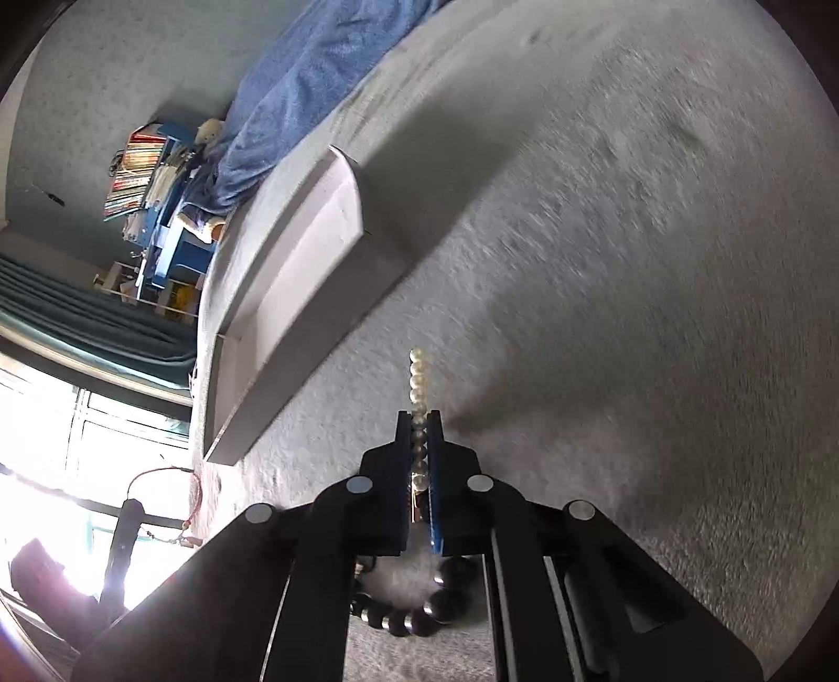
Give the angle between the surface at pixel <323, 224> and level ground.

about 3 deg

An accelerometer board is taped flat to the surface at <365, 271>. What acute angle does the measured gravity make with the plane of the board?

about 1 deg

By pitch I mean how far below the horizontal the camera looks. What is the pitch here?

about 42 deg

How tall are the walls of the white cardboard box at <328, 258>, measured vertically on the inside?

about 0.035 metres

